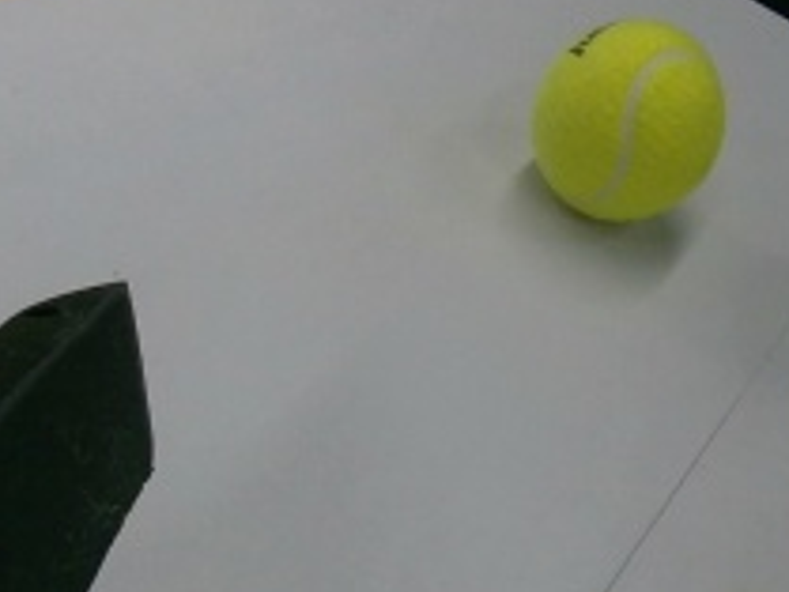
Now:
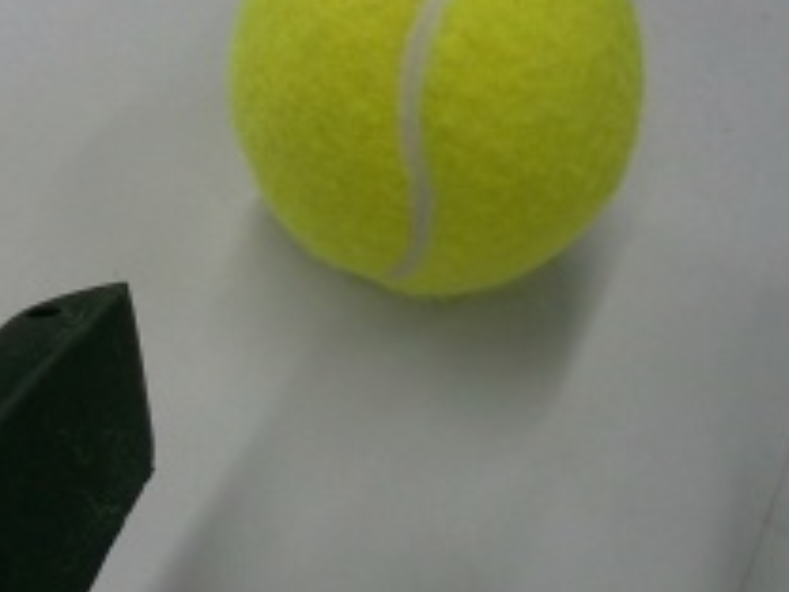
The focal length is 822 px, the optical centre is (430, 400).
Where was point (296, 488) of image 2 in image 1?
[537, 289]
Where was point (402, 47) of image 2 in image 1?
[629, 87]
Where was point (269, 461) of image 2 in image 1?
[524, 277]
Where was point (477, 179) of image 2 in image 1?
[651, 145]
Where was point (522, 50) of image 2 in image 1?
[678, 96]
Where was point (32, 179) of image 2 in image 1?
[410, 144]
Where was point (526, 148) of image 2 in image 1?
[674, 136]
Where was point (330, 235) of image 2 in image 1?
[575, 170]
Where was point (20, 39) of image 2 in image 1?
[401, 85]
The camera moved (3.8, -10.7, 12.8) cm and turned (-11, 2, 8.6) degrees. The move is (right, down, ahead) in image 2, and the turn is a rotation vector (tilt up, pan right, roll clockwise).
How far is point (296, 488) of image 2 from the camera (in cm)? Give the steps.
Match in image 1: (537, 289)
Lens distortion: small
Corrected for the turn = (537, 289) rotated by (11, -2, -8.6) degrees = (482, 110)
Disparity in y = 110 - 488 = -378 px
Pixels from centre = 110 - 400 = -290 px
Depth = (focal length × move down - pixels from centre × move ahead) / disparity = (822 × (-10.7) - (-290) × 12.8) / (-378) = (-8795.4 - (-3712)) / (-378) = -5083.4 / (-378) = 13.4 cm
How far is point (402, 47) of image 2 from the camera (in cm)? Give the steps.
Match in image 1: (629, 87)
Lens distortion: small
Corrected for the turn = (629, 87) rotated by (11, -2, -8.6) degrees = (552, -135)
Disparity in y = -135 - 47 = -182 px
Pixels from centre = -135 - 400 = -535 px
Depth = (focal length × move down - pixels from centre × move ahead) / disparity = (822 × (-10.7) - (-535) × 12.8) / (-182) = (-8795.4 - (-6848)) / (-182) = -1947.4 / (-182) = 10.7 cm
